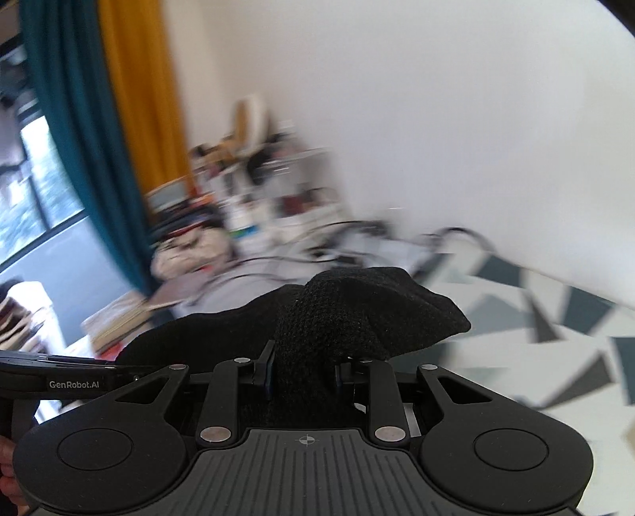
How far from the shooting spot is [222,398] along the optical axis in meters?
0.071

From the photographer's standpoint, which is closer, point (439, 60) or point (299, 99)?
point (439, 60)

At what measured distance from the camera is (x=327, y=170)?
2.598 feet

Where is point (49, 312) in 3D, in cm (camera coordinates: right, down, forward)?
(-151.9, 21.3, 129.9)

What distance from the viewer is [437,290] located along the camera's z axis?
0.497m

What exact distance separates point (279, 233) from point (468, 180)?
49.7cm

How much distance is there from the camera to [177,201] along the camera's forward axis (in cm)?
112.9

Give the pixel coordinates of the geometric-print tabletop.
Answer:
(555, 337)

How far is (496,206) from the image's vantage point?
1.463ft

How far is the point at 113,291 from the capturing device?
2.386m

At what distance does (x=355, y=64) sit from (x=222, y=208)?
626 mm

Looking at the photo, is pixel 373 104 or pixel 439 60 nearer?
pixel 439 60

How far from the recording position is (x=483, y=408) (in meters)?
0.059

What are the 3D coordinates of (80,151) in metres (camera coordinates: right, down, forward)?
(-0.825, -0.469, 0.810)

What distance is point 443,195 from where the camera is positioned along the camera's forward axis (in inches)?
21.09

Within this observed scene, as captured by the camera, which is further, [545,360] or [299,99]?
[299,99]

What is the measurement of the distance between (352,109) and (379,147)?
0.369 ft

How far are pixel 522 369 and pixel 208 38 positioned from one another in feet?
4.835
